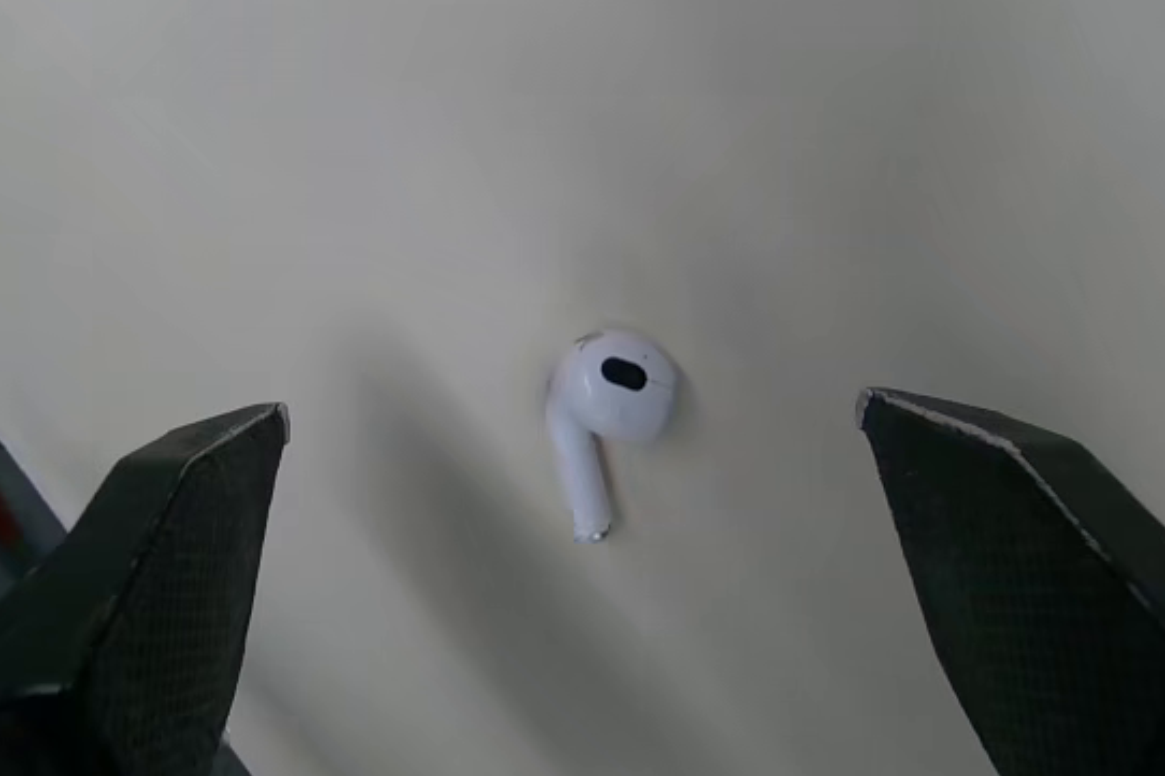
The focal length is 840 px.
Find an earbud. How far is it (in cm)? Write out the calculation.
Position in the image: (602, 405)
Edge pixels: (562, 488), (644, 337)
Span in pixels = sqrt((644 - 562)^2 + (488 - 337)^2) = 172 px
True span ≈ 2.6 cm
Distance = focal length * true span / span in pixels = 840 * 2.6 / 172 = 12.7 cm
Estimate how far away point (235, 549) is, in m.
0.084
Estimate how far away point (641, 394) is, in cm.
12.1
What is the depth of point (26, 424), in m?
0.140
